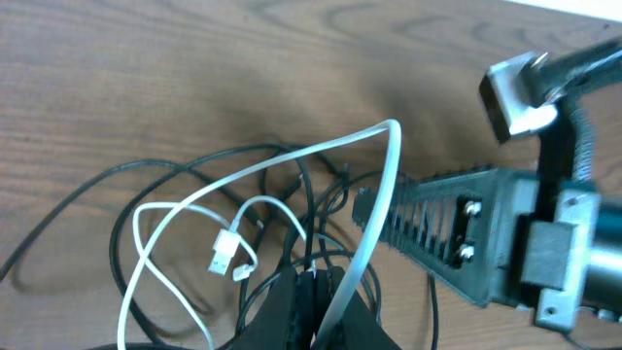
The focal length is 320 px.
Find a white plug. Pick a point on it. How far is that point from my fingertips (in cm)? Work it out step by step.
Where the fingertips would meet: at (310, 287), depth: about 9.5 cm
White plug: at (227, 239), depth: about 25.7 cm
Ahead = object depth - fingertip depth = 25.7 - 9.5 = 16.2 cm
Right of the fingertips: about -6.9 cm
Down from the fingertips: about 1.9 cm
Total distance = sqrt(ahead^2 + right^2 + down^2) = sqrt(16.2^2 + (-6.9)^2 + 1.9^2) = 17.7 cm
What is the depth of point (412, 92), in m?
0.40
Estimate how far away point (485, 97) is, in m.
0.18
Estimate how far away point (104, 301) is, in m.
0.23
